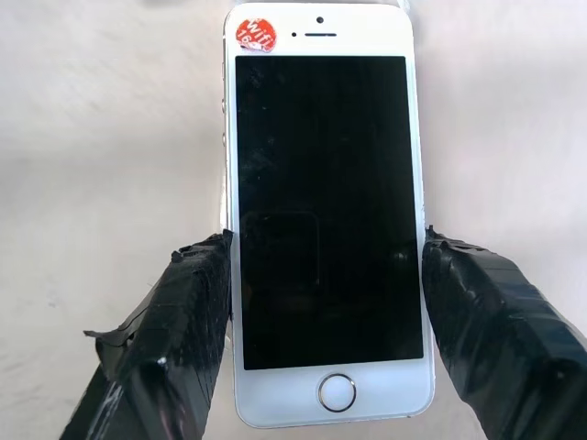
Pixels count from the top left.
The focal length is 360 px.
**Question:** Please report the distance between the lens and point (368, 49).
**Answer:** 104mm.

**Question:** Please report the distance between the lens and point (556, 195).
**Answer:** 119mm.

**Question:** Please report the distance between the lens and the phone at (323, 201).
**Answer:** 100mm.

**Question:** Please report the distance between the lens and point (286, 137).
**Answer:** 101mm.

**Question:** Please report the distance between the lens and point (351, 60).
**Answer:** 103mm.

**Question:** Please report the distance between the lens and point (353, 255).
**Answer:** 98mm.

